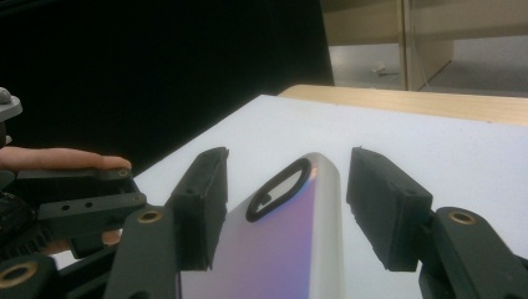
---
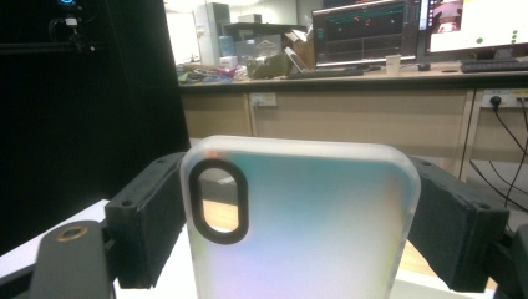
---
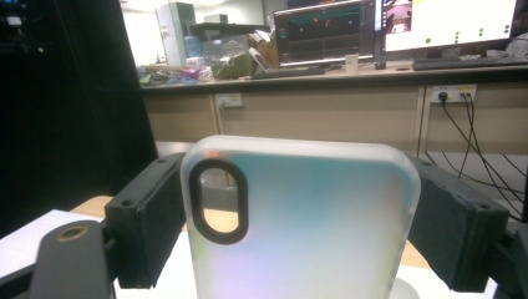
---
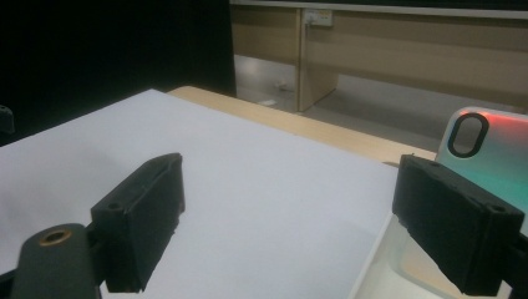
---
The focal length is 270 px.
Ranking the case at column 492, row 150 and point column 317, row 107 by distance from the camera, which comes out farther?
point column 317, row 107
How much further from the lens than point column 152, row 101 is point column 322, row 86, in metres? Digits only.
1.45
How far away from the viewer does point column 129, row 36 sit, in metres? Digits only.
1.26
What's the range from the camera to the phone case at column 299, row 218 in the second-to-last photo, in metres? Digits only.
0.08
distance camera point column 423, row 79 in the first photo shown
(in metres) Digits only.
1.63
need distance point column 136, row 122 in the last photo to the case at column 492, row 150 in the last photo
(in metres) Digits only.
0.51
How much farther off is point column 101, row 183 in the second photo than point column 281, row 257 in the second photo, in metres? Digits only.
1.27
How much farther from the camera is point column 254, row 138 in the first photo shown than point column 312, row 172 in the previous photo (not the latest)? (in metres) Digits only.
0.35
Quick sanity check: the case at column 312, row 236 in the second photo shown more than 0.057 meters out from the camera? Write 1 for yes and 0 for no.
1
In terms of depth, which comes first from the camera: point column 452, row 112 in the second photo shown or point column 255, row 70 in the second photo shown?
point column 452, row 112 in the second photo shown
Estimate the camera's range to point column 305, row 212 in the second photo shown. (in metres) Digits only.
0.08
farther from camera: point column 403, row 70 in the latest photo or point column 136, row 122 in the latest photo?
point column 403, row 70 in the latest photo
